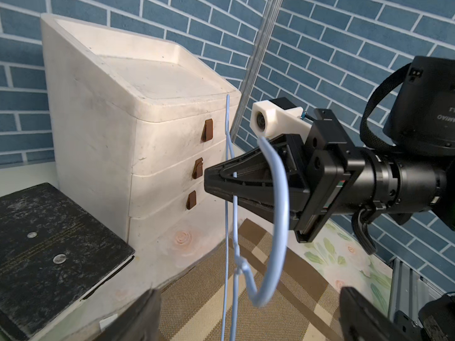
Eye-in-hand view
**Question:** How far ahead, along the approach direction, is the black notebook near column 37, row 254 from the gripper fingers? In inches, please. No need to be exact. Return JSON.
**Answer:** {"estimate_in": 6}

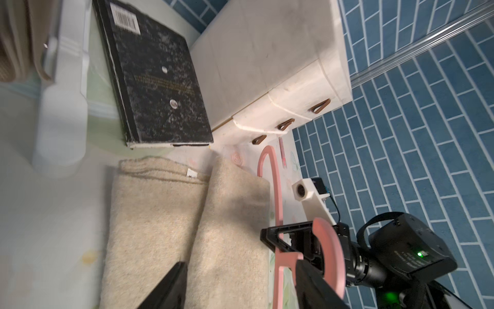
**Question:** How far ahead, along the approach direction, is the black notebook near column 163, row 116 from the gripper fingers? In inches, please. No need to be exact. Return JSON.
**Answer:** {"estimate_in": 9}

